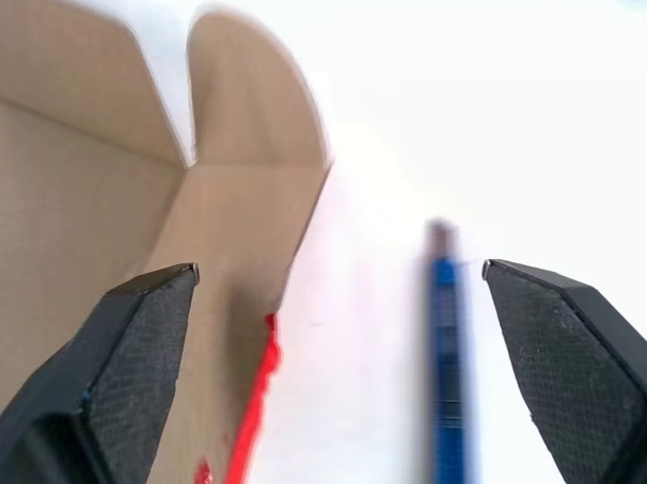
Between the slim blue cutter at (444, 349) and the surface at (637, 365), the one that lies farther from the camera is the slim blue cutter at (444, 349).
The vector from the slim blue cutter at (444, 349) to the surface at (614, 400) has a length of 11.6 cm.
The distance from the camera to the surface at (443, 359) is 17.4 cm.
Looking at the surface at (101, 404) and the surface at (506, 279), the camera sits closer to the surface at (101, 404).
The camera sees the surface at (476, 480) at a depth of 15.4 cm.
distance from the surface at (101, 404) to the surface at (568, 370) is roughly 7.4 cm
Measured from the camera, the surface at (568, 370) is 7.1 cm away.
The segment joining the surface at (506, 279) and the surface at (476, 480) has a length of 10.1 cm.
